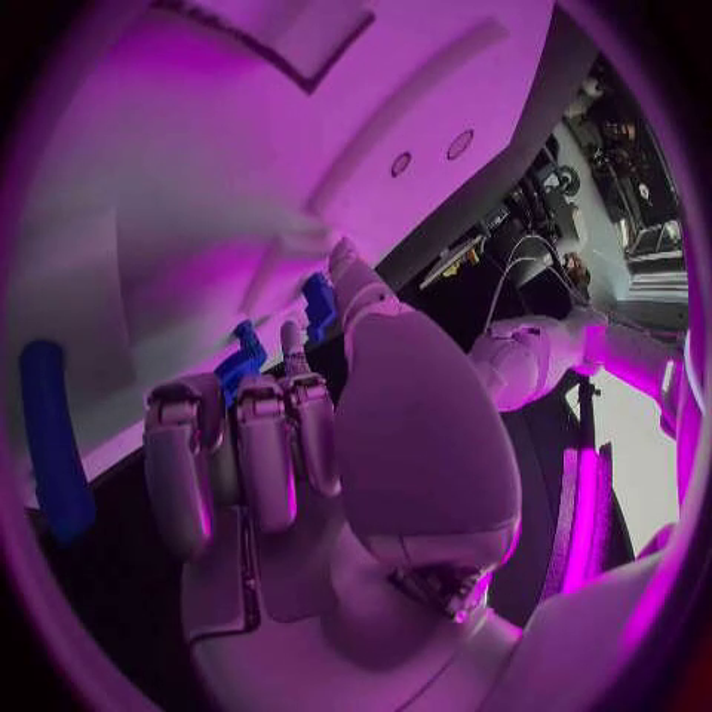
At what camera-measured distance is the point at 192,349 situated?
0.345 feet

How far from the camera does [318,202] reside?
0.08 m

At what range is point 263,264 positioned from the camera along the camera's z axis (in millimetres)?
97

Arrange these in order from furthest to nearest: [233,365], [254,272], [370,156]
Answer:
1. [233,365]
2. [254,272]
3. [370,156]

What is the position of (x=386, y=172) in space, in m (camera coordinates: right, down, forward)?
(0.019, -0.076, 0.087)

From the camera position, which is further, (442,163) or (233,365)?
(233,365)

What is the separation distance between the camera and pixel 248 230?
2.81 inches

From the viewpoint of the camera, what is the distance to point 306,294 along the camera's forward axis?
5.33 inches

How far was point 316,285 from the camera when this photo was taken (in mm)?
130

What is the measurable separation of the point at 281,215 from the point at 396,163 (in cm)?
6.3

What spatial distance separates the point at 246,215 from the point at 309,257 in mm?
51

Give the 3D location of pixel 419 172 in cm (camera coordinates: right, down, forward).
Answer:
(4.3, -9.2, 10.2)

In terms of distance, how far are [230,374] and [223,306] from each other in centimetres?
7.8

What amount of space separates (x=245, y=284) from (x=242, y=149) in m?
0.07

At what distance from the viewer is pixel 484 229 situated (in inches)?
37.92

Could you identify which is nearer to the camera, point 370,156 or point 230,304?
point 370,156

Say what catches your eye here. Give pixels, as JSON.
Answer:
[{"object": "board", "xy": [178, 178]}]

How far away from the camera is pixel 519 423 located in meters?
1.55
